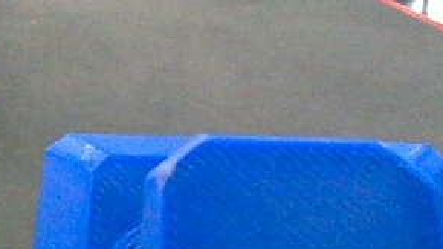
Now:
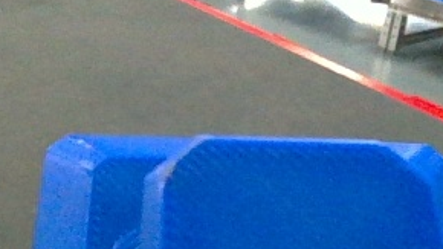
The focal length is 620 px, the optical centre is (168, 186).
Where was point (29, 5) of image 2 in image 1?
[248, 0]
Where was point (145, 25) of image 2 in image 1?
[362, 26]
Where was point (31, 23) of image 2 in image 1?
[253, 16]
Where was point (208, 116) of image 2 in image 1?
[435, 116]
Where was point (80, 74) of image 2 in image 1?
[305, 65]
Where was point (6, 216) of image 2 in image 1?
hidden
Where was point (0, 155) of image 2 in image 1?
[244, 127]
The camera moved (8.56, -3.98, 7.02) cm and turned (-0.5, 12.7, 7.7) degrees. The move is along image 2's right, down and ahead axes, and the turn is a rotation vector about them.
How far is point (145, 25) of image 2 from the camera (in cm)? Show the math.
In image 1: (362, 26)
Lens distortion: small
Corrected for the turn = (362, 26) rotated by (0.5, -12.7, -7.7) degrees = (197, 12)
Disparity in x = 197 - 145 = 52 px
Pixels from centre = 197 - 168 = 29 px
Depth = (focal length * move right - pixels from centre * move ahead) / disparity = (620 * 8.56 - 29 * 7.02) / 52 = (5307.2 - 203.58) / 52 = 5103.62 / 52 = 98.1 cm
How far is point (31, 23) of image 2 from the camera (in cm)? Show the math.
In image 1: (253, 16)
Lens distortion: small
Corrected for the turn = (253, 16) rotated by (0.5, -12.7, -7.7) degrees = (91, 10)
Disparity in x = 91 - 31 = 60 px
Pixels from centre = 91 - 168 = -77 px
Depth = (focal length * move right - pixels from centre * move ahead) / disparity = (620 * 8.56 - (-77) * 7.02) / 60 = (5307.2 - (-540.54)) / 60 = 5847.74 / 60 = 97.5 cm
